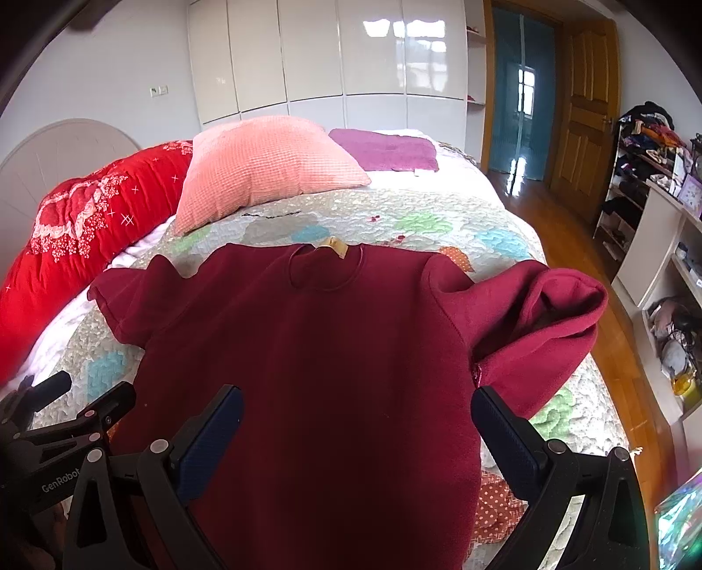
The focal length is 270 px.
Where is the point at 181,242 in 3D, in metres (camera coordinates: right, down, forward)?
(-0.335, -0.135, 0.440)

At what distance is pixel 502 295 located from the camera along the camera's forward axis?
21.8cm

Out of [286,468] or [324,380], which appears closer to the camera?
[286,468]

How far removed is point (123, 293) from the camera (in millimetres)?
325

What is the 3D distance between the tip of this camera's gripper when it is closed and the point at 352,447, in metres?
0.071

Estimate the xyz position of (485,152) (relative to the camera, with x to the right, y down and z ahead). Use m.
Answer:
(1.262, -1.516, 2.035)

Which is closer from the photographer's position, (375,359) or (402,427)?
(402,427)

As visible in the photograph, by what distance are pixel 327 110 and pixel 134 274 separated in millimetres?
1804

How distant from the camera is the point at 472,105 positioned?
166.9cm

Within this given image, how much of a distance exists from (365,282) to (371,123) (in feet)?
5.995

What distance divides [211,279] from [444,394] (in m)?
0.290

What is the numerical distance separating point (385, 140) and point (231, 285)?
71.8 cm

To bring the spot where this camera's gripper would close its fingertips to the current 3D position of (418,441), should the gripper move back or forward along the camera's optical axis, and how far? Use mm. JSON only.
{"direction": "forward", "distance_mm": 36}

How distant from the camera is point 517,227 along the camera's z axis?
1.373ft

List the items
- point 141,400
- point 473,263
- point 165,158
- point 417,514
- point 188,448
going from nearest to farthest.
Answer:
point 188,448, point 417,514, point 141,400, point 473,263, point 165,158

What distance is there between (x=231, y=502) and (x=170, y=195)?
695mm

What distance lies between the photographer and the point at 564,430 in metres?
0.161

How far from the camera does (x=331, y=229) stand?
407 millimetres

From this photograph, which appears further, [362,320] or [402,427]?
[362,320]

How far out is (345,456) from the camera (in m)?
0.167

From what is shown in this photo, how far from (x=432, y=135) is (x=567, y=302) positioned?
1.902 meters

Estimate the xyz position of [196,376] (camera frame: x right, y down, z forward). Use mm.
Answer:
(-145, 61, 215)

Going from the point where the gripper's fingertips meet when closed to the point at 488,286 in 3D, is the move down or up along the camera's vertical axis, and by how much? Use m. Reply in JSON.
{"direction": "up", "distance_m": 0.058}

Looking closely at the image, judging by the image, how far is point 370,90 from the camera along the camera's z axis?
1.387 meters

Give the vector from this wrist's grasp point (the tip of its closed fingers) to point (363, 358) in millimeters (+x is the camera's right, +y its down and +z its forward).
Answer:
(7, 3, 98)

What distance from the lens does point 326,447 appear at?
0.173 m

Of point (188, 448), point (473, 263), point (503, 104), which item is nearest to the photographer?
point (188, 448)
